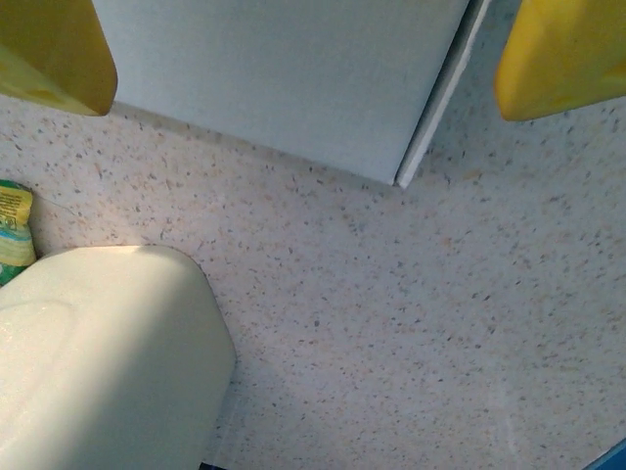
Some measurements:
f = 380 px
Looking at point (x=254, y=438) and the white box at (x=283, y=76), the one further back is point (x=254, y=438).
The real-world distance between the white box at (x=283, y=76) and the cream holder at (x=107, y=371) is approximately 14.4 cm.
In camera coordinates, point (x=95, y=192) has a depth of 21.3 cm.
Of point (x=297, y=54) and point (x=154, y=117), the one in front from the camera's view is point (x=297, y=54).
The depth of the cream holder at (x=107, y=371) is 15.7 cm.
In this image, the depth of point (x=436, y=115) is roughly 15.3 cm.
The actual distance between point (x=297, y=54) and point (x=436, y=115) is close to 6.1 cm.
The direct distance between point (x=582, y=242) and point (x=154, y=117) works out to 21.3 cm.
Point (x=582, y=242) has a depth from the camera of 18.0 cm.
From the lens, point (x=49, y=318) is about 17.5 cm away.
